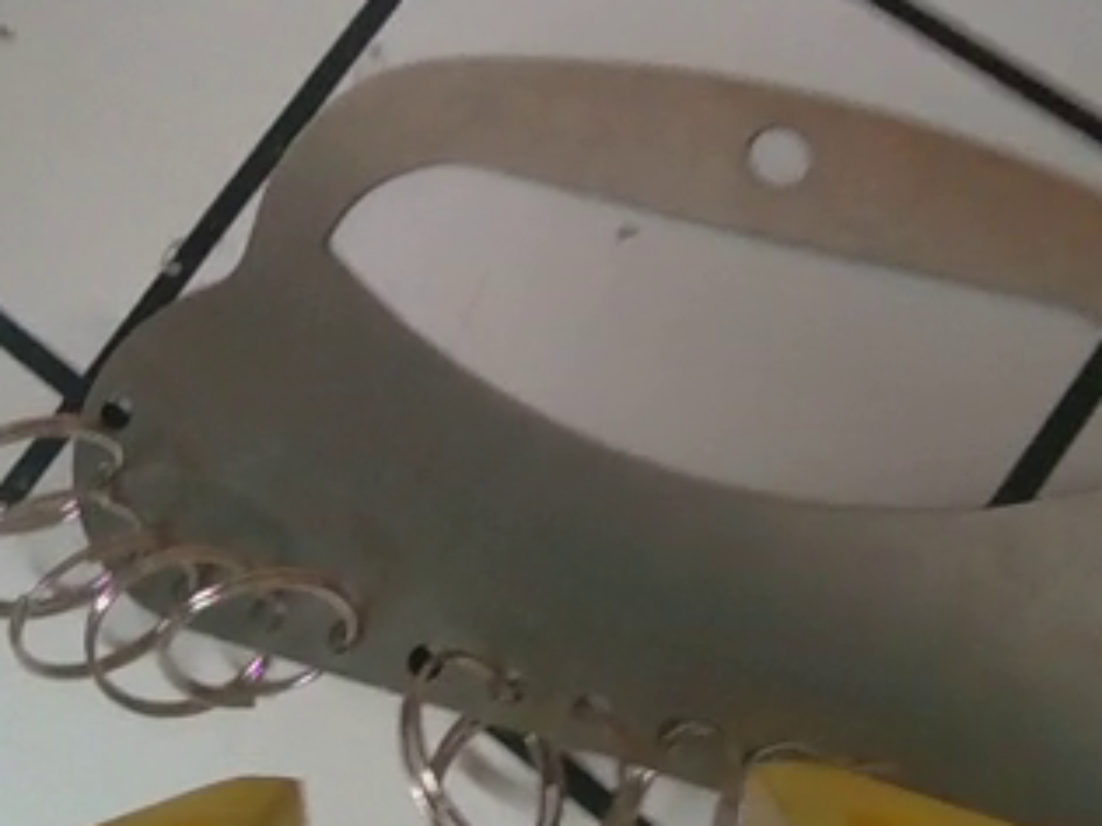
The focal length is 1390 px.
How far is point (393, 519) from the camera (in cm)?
16.9
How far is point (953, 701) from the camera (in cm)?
15.7
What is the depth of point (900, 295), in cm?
16.6
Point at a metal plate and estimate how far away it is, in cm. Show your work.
Position in the image: (970, 649)
Opposite edges: (695, 715), (819, 101)
Size in pixels = √((819 - 695)² + (715 - 101)²) = 626 px
Physical size ≈ 7.6 cm
Distance = focal length · physical size / size in pixels = 1390 · 7.6 / 626 = 16.9 cm
